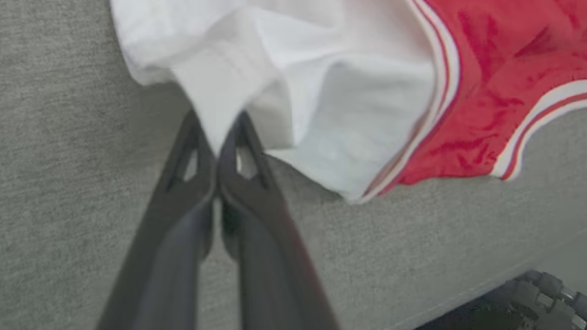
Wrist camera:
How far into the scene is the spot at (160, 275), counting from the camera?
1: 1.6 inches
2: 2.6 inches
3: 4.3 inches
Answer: 2: 2.6 inches
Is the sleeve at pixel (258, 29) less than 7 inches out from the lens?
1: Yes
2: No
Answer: 1: Yes
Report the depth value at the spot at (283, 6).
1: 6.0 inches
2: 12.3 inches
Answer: 1: 6.0 inches
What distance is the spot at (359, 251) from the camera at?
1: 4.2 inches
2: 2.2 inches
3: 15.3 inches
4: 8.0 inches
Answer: 4: 8.0 inches
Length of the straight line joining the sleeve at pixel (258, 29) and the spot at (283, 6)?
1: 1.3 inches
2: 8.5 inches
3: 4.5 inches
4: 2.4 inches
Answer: 1: 1.3 inches
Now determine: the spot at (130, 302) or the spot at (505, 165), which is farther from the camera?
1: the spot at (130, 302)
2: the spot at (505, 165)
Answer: 2: the spot at (505, 165)
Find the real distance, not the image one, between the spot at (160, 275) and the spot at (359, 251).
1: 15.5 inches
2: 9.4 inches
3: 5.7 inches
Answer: 3: 5.7 inches
